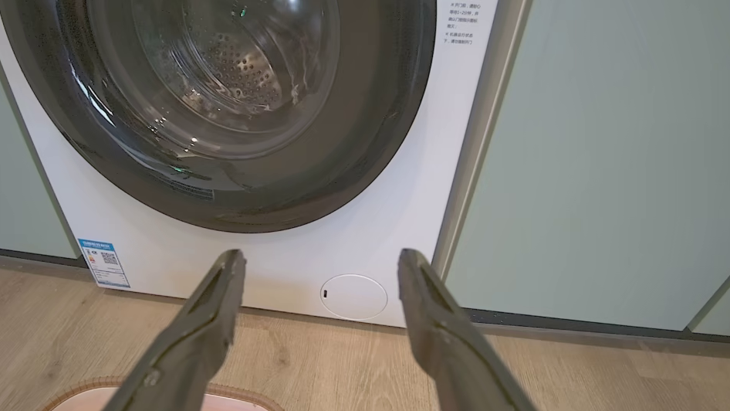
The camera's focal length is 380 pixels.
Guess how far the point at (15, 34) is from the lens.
14.7 inches from the camera.
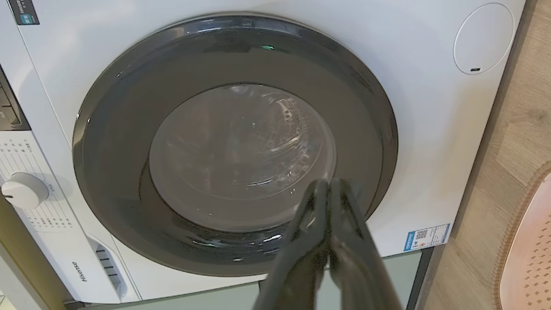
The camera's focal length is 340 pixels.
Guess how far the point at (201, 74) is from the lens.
18.2 inches from the camera.
